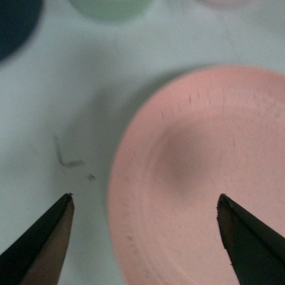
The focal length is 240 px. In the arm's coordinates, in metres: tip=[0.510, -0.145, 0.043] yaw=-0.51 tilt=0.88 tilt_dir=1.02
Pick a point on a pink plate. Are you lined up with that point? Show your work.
Pink plate: at (213, 179)
Going straight down, the gripper lands at: (121, 213)
Offset right in the image ≈ 0.086 m
Offset up in the image ≈ 0.033 m
Image right, in the arm's axes = (cos(yaw), sin(yaw)) = (cos(-0.51), sin(-0.51)) = (0.873, -0.488)
Image up, in the arm's axes = (-sin(yaw), cos(yaw)) = (0.488, 0.873)
Move = offset right × image right + offset up × image up = 0.086 × (0.873, -0.488) + 0.033 × (0.488, 0.873) = (0.091, -0.013) m
New position = tip + move = (0.510, -0.145) + (0.091, -0.013) = (0.601, -0.158) m
Length of the move = √(0.091² + (-0.013)²) = 0.092 m
Lined up (within 0.02 m)? 0.092 ≥ 0.02, so no
